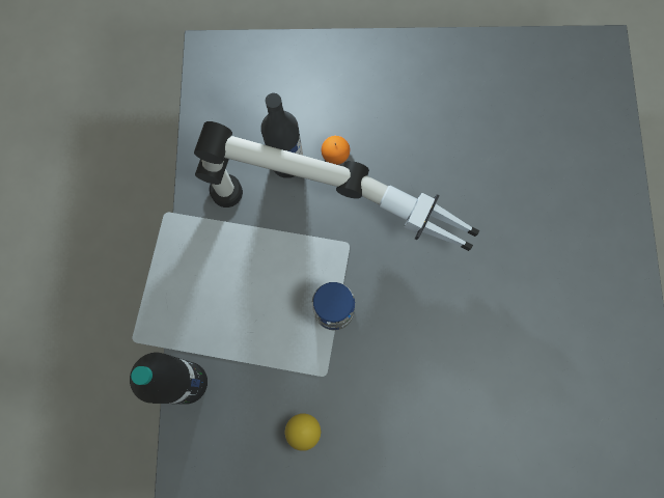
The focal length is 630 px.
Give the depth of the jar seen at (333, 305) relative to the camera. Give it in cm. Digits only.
124
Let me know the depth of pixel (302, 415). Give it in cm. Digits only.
125
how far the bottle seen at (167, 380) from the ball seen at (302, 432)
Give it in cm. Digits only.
30
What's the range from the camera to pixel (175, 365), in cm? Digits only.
110
